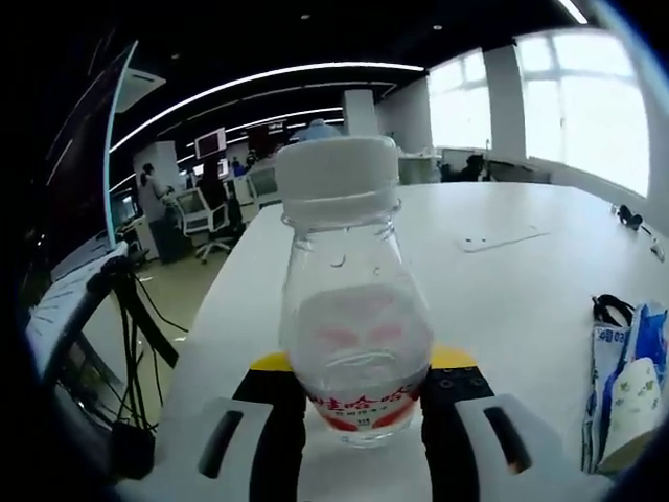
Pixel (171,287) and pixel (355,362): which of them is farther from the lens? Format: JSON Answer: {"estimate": "pixel (171,287)"}
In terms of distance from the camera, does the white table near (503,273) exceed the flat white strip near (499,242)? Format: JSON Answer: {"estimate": false}
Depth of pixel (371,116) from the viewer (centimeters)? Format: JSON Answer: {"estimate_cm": 475.7}
